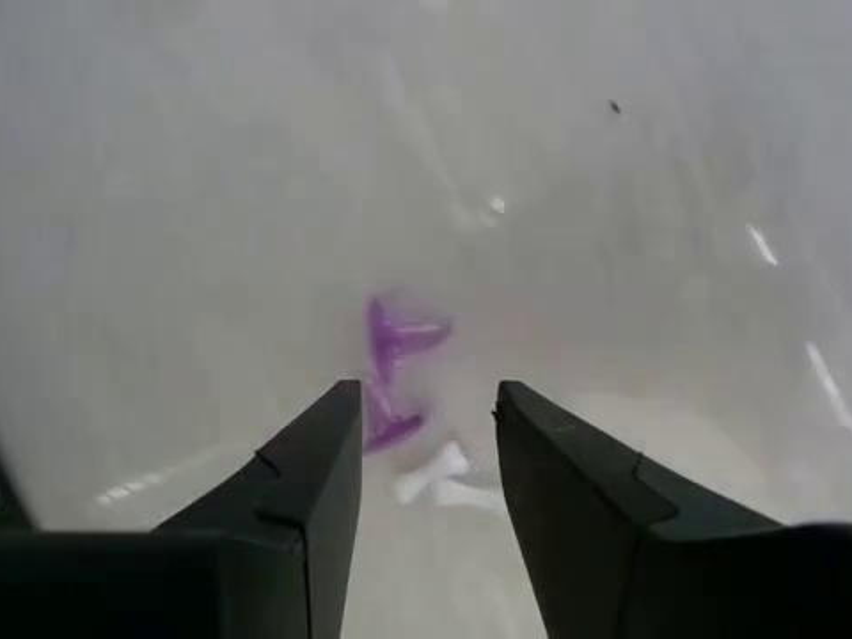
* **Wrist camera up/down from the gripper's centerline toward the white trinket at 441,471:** Down
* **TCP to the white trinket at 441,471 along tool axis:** 4.4 cm
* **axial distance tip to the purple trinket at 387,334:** 5.7 cm
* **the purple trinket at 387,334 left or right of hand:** Left
